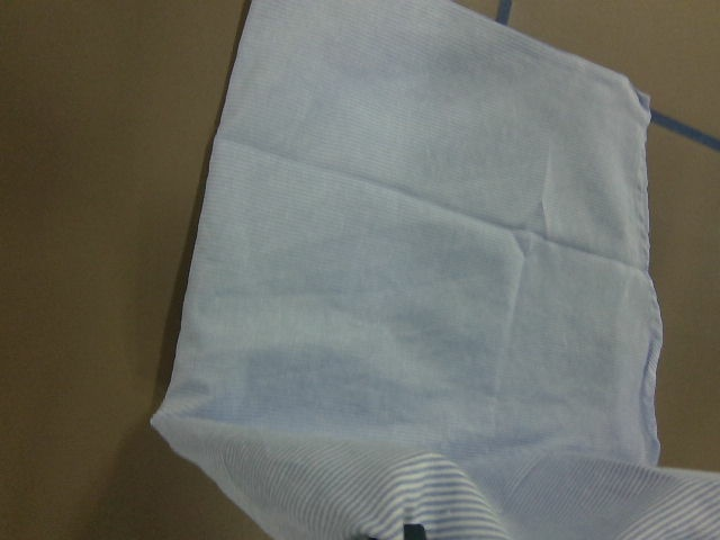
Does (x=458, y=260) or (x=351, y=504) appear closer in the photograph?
(x=351, y=504)

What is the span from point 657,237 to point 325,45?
1.006 feet

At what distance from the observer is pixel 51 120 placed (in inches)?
11.74

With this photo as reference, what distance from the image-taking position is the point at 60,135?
0.984 ft

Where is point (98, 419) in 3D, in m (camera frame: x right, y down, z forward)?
(-0.155, 0.086, 0.309)

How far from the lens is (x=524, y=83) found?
0.387 metres

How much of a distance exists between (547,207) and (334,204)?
164 mm

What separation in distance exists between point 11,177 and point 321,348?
0.669 feet

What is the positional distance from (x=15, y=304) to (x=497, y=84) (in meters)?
0.344

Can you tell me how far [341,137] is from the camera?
34.4 centimetres

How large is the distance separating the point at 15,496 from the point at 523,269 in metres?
0.353

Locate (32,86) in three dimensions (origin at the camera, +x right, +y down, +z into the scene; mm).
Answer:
(-186, -106, 295)

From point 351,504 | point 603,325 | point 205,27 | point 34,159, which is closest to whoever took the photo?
point 351,504

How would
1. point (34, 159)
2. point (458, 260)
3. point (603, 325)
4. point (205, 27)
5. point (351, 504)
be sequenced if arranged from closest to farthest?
point (351, 504) → point (34, 159) → point (205, 27) → point (458, 260) → point (603, 325)

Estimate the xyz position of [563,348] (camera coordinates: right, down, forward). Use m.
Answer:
(0.152, 0.057, 0.394)

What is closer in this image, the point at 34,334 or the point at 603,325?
the point at 34,334

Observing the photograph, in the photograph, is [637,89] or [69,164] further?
[637,89]

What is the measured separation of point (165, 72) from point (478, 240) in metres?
0.230

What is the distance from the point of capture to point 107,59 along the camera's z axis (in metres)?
0.306

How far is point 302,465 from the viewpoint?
188mm

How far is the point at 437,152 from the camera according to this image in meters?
0.364

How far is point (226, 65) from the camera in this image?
0.327 metres

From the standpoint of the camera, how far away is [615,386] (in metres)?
0.409
